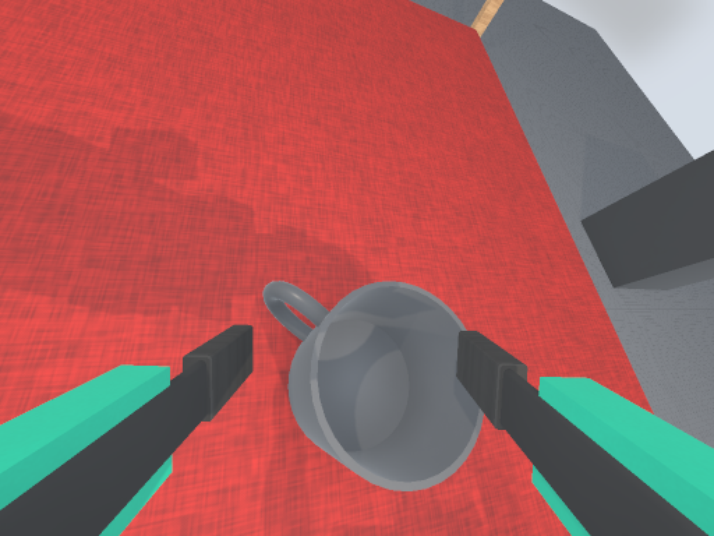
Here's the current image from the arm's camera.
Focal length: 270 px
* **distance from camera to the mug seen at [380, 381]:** 19.7 cm.
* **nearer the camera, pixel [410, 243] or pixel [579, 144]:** Pixel [410, 243].
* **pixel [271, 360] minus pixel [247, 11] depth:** -14.3 cm.
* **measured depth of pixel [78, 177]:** 18.8 cm.
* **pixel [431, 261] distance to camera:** 26.5 cm.
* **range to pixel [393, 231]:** 26.5 cm.
